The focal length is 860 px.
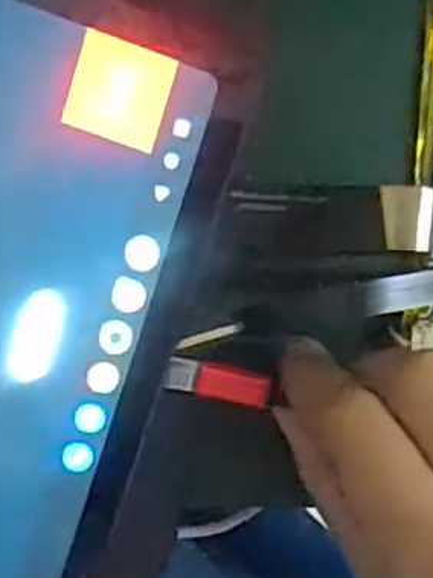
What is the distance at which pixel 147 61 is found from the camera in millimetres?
193

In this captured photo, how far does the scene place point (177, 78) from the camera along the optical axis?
19.4 cm

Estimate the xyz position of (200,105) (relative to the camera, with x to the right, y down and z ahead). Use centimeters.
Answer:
(-0.4, -4.0, 19.5)

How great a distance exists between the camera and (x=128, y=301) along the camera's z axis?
19.9cm

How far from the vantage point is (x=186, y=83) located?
0.637 feet

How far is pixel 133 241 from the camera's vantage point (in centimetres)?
19.8

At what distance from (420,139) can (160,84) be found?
7.5cm

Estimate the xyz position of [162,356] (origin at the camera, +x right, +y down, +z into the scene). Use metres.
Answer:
(-0.013, 0.016, 0.202)

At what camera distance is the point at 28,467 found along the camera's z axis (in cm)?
21.3

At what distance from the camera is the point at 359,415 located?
0.179m

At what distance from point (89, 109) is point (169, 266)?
3.8 centimetres

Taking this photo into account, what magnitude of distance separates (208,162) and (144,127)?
0.016m

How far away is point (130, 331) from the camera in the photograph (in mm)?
199

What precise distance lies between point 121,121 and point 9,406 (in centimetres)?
7.7

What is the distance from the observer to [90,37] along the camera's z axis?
0.631ft

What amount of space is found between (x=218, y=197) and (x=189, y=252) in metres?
0.014

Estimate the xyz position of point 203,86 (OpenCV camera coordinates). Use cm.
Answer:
(-0.3, -4.4, 19.4)
